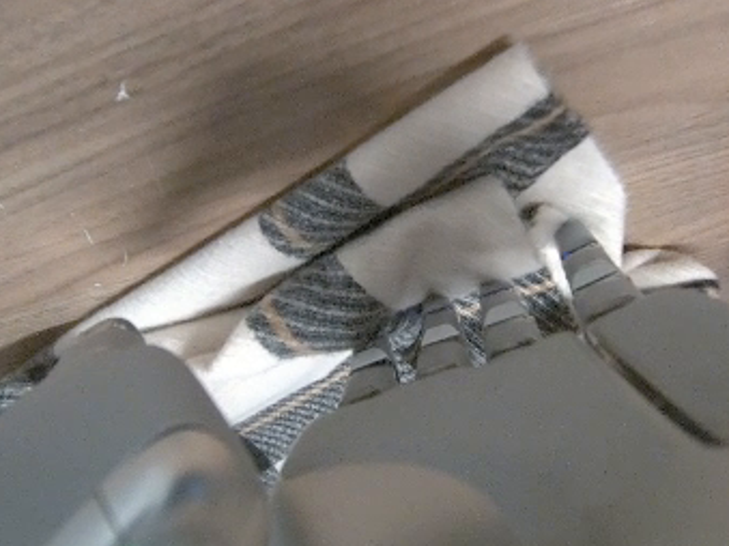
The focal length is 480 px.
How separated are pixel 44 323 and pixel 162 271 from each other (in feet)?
0.261

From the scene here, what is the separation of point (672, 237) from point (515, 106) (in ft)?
0.390

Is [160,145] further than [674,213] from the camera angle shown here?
No

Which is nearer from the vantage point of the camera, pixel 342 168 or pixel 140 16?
pixel 140 16

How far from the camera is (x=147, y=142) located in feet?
0.487

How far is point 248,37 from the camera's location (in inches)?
4.92

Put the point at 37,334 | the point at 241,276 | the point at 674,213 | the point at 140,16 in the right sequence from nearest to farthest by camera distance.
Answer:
the point at 140,16
the point at 241,276
the point at 674,213
the point at 37,334

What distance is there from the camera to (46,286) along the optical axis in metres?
0.198

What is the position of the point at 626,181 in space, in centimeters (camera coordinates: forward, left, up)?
(17.6, -9.8, 3.2)

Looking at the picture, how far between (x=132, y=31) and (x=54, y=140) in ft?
0.152

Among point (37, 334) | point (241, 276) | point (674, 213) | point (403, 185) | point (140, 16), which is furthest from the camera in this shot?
point (37, 334)

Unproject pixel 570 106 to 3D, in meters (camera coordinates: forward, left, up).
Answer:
(0.139, -0.061, 0.046)

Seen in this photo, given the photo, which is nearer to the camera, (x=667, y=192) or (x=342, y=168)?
(x=342, y=168)

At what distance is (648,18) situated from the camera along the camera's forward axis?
0.424 ft

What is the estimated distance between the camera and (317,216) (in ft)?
0.506

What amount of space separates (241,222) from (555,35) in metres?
0.115

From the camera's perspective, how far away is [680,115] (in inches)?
6.12

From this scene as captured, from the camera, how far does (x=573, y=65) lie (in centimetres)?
13.8

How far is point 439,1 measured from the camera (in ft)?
0.399

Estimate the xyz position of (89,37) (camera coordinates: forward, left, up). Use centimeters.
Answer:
(12.2, 7.1, 5.6)

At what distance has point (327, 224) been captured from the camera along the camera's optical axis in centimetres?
15.4

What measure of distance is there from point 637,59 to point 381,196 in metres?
0.085

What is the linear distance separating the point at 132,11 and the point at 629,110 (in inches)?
5.85
